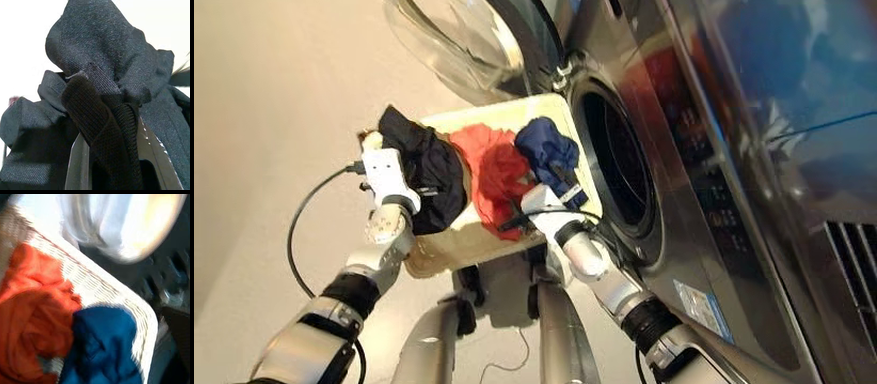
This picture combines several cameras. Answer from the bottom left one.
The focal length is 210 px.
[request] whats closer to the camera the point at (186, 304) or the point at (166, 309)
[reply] point at (166, 309)
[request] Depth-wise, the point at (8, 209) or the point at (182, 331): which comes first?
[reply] point at (182, 331)
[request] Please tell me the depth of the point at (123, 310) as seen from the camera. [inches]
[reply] 13
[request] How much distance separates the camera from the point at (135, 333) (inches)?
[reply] 13
